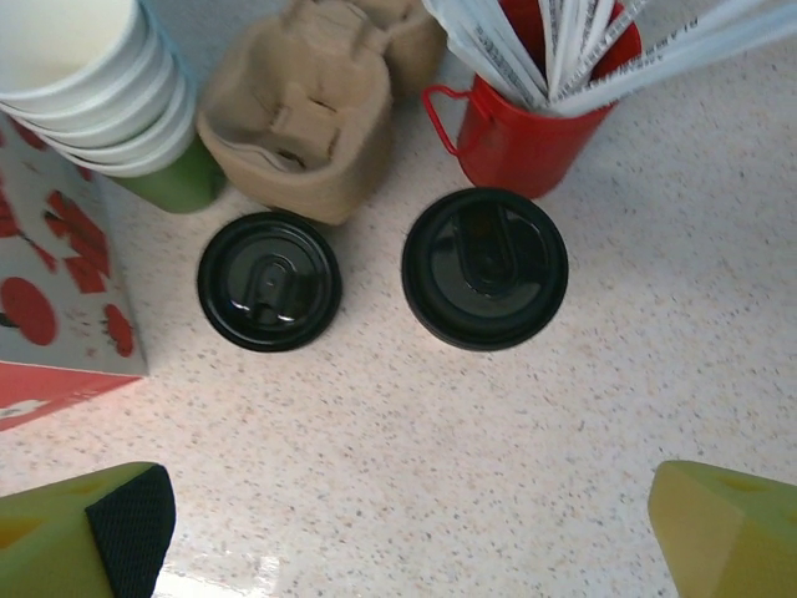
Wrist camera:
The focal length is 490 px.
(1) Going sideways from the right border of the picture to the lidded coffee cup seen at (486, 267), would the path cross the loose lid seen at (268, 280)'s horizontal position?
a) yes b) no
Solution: b
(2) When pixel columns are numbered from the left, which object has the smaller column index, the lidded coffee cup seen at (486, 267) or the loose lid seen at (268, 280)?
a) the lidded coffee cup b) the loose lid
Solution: b
